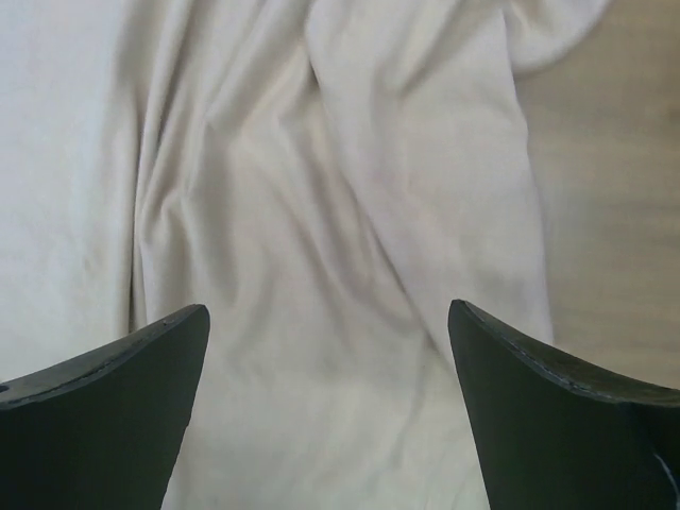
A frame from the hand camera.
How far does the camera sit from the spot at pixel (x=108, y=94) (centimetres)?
Roughly 25.3 centimetres.
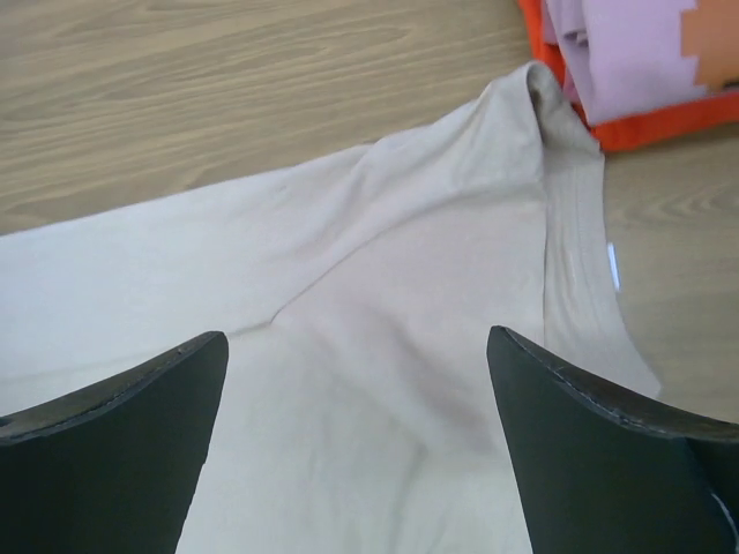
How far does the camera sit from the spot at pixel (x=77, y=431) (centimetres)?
Roughly 7.4 centimetres.
